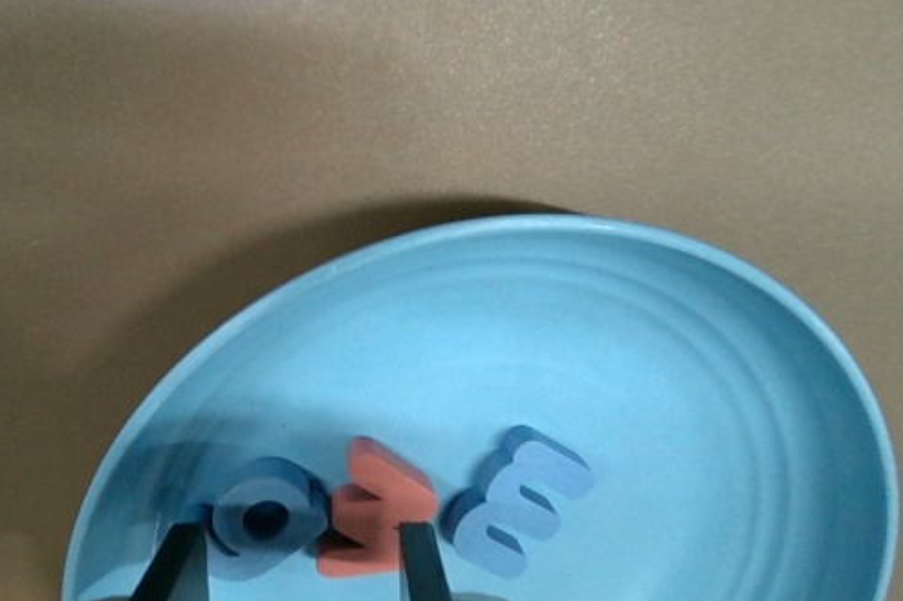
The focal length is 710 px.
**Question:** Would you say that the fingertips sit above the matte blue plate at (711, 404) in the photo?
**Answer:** No.

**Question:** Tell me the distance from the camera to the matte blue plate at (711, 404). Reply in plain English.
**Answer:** Approximately 0.18 m.

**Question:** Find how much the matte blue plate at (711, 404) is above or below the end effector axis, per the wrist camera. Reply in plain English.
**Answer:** That's 0.03 m up, gripper frame.

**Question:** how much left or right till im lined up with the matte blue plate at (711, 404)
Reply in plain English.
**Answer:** Approximately 0.10 m to the right.

